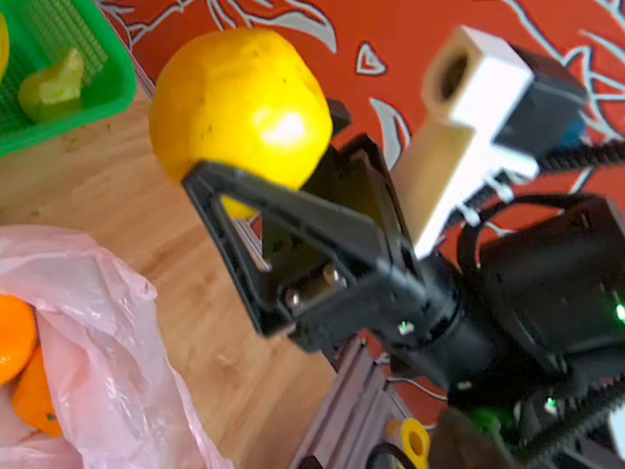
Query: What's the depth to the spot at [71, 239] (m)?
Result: Around 0.305 m.
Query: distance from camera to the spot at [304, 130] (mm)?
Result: 201 mm, roughly.
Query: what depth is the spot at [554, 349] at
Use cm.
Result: That's 27.1 cm.
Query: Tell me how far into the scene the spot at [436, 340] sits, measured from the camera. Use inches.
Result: Its depth is about 11.0 in.
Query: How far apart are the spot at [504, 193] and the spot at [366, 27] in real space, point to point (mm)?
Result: ~446 mm
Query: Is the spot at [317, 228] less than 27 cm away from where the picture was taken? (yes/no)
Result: Yes.
